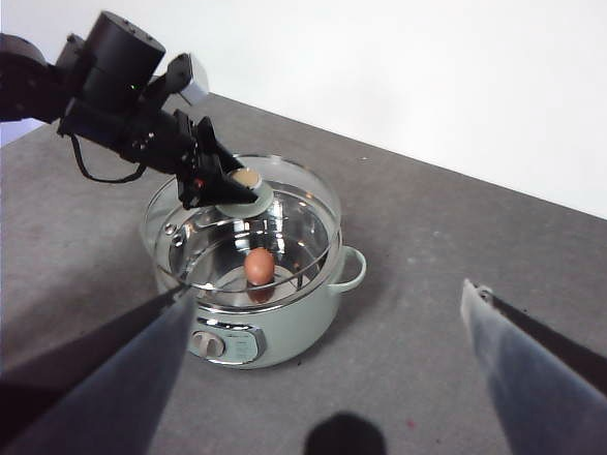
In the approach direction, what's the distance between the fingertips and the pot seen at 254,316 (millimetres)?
Roughly 324 mm.
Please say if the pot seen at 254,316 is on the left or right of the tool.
Left.
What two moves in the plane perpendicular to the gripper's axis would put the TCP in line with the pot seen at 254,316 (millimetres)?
93 mm left; 231 mm down.
